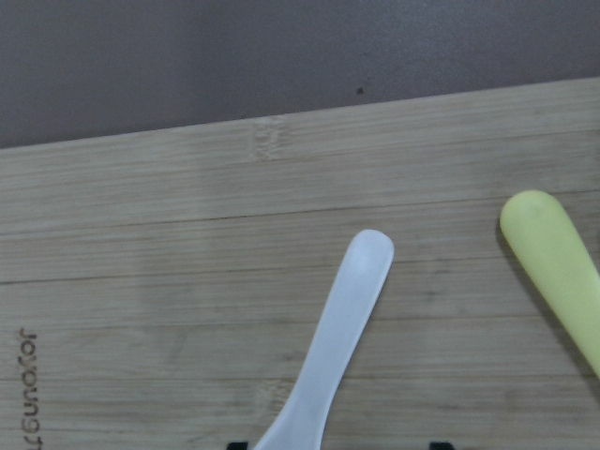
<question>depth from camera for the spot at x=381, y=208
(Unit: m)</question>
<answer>About 0.174 metres.</answer>
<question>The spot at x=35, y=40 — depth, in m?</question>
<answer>Approximately 0.213 metres.</answer>
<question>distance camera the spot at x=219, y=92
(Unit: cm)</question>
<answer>The camera is 19.7 centimetres from the spot at x=219, y=92.</answer>
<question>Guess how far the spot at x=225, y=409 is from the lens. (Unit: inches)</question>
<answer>About 7.2 inches from the camera.</answer>
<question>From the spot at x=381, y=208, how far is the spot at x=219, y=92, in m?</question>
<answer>That's roughly 0.091 metres.</answer>
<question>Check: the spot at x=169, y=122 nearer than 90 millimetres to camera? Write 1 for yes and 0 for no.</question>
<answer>0</answer>
